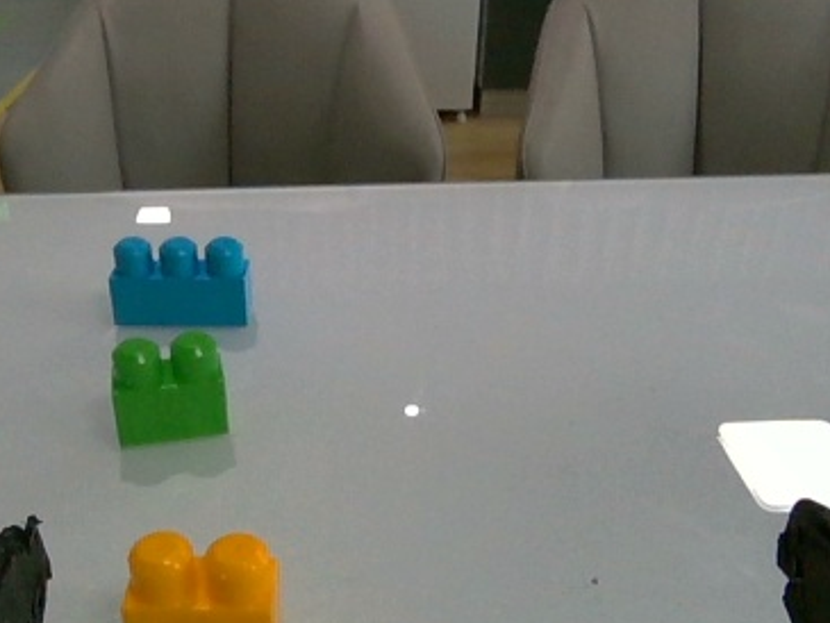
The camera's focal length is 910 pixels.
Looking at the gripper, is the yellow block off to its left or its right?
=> Pretty sure it's left.
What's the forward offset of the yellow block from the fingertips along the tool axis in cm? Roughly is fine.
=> Roughly 18 centimetres.
